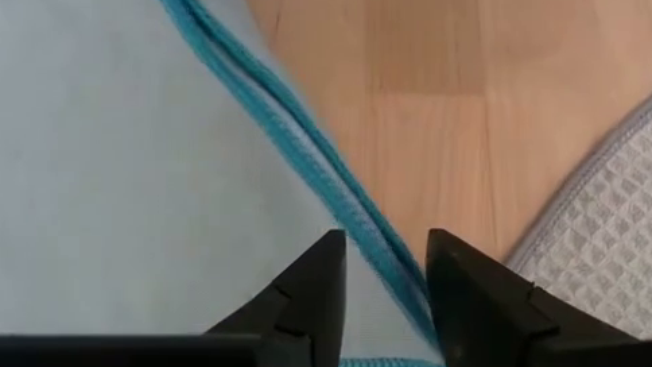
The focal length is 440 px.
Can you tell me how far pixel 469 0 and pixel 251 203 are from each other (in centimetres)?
12.5

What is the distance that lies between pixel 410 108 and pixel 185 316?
4.41 inches

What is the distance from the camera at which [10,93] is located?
0.179 metres

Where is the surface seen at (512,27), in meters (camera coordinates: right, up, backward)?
(0.078, 0.065, -0.179)

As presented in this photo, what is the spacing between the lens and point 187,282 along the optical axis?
6.05 inches

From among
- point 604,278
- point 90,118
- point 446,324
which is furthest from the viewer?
point 90,118

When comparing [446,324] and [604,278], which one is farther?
[604,278]

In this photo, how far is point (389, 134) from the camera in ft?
0.549

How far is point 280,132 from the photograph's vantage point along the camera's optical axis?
165mm

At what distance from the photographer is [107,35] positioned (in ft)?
0.610

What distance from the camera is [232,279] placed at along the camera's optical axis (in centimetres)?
15.3

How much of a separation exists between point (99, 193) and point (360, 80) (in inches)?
4.28

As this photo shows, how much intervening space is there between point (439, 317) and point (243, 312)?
4.2 centimetres

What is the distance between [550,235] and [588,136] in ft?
0.143

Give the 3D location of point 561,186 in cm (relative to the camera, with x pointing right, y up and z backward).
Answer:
(8.8, -0.1, -15.8)

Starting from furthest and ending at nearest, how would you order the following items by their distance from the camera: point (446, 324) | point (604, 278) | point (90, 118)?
1. point (90, 118)
2. point (604, 278)
3. point (446, 324)

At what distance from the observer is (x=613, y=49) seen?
0.174 m

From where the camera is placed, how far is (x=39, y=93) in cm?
17.9

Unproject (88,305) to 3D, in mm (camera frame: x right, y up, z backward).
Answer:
(-82, -42, -153)

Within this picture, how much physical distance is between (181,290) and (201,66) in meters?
0.089

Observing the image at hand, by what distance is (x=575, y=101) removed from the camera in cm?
16.8

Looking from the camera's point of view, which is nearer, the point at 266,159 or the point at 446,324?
the point at 446,324
